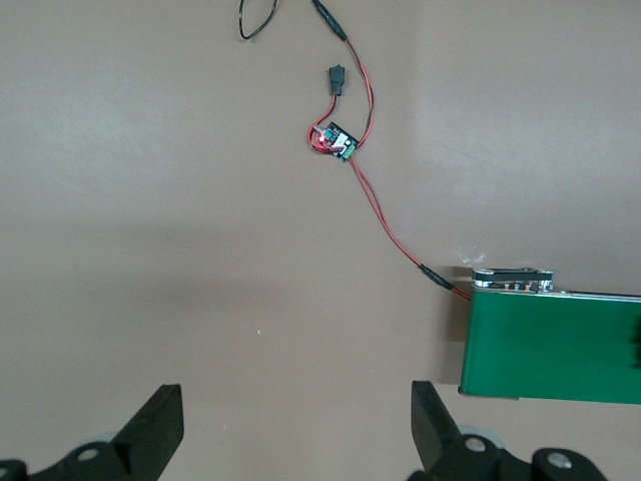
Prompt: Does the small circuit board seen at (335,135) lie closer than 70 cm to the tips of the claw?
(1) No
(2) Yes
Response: 2

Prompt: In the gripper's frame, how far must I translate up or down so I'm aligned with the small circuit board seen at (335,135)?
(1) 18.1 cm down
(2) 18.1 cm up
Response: 2

